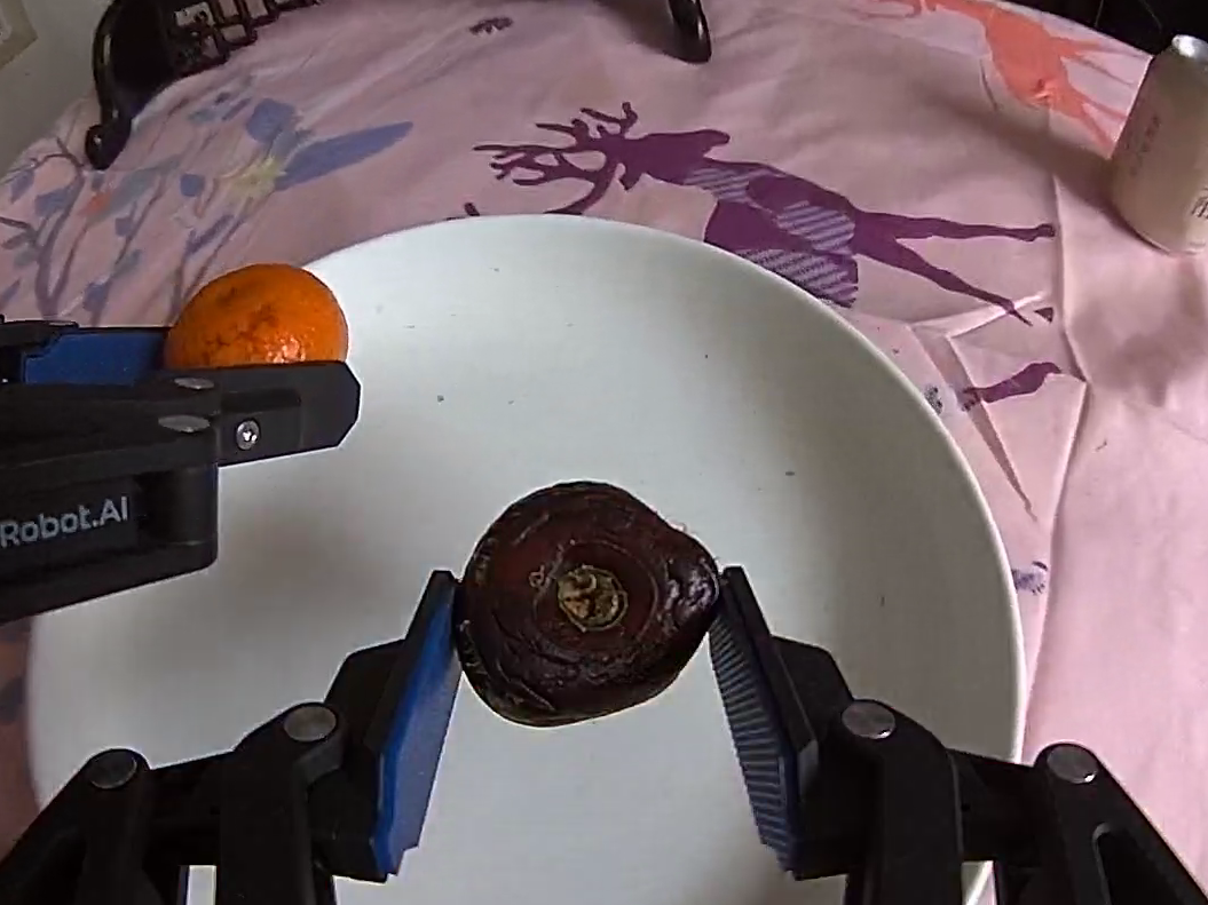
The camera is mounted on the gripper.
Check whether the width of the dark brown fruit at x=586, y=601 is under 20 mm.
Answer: nope
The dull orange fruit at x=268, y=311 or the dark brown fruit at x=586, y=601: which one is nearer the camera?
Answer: the dark brown fruit
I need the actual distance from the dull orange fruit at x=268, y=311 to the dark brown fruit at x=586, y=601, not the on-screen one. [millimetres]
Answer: 90 mm
